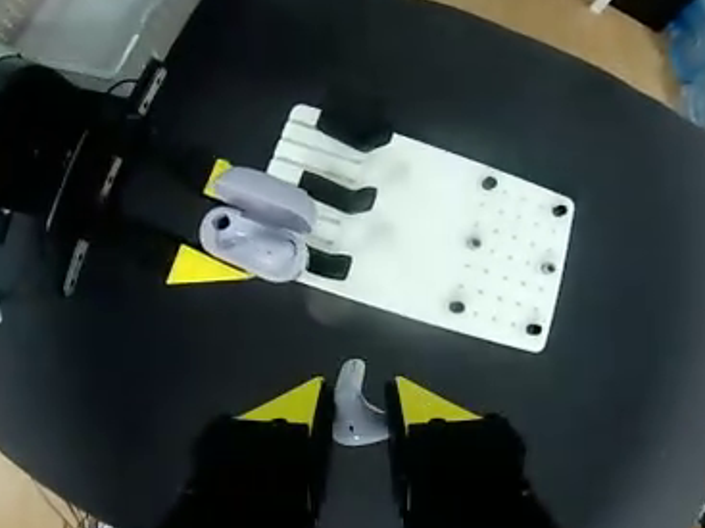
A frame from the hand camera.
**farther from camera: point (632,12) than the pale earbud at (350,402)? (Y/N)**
Y.

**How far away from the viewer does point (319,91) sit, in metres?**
0.376 metres.

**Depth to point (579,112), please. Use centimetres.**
38.6 centimetres.

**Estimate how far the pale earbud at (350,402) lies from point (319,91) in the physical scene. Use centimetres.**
34.4 centimetres.

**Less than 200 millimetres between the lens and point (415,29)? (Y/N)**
N.

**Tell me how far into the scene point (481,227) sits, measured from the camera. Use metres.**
0.361 metres.

